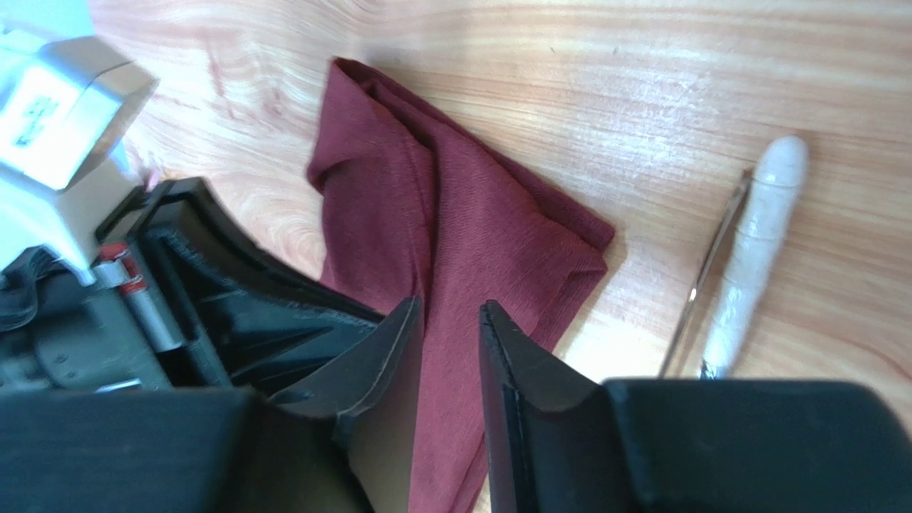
Depth to the maroon cloth at [451, 229], please.
A) 0.038 m
B) 0.121 m
C) 0.067 m
D) 0.216 m
Answer: D) 0.216 m
